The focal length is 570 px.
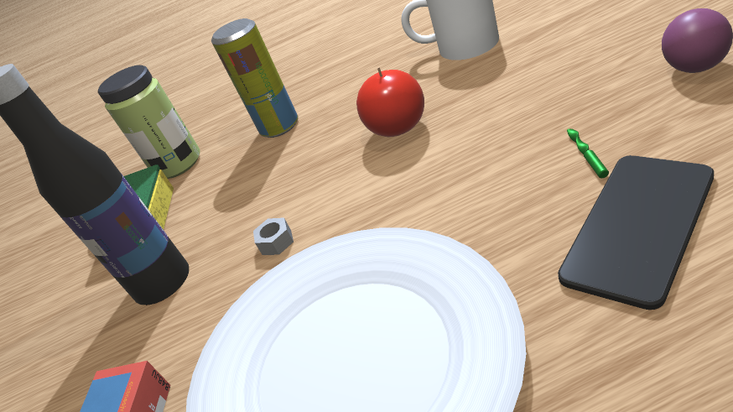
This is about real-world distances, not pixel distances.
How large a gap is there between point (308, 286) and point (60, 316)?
0.897 ft

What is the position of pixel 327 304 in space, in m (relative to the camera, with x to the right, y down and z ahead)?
(-0.031, 0.079, 0.459)

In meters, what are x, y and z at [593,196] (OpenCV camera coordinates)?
(0.182, -0.007, 0.460)

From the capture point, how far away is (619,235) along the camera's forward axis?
1.355 ft

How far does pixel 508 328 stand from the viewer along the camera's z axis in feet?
1.24

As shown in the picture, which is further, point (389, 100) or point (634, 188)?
point (389, 100)

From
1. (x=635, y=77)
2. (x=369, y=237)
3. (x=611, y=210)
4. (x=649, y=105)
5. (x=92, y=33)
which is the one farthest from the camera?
(x=92, y=33)

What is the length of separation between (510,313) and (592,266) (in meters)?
0.07

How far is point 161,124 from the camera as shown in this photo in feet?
2.17

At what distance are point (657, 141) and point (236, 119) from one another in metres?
0.51

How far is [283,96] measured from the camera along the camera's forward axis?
678mm

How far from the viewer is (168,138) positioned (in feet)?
2.20

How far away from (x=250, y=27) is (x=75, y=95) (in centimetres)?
59.8

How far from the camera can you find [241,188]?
636 mm

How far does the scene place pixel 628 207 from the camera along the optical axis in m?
0.43

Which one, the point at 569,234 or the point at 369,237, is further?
the point at 369,237

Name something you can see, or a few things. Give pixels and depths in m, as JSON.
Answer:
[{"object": "can", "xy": [255, 77], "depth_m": 0.645}, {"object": "jar", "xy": [149, 120], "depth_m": 0.650}, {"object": "ball", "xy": [697, 40], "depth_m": 0.501}]

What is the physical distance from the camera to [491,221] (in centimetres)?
47.5
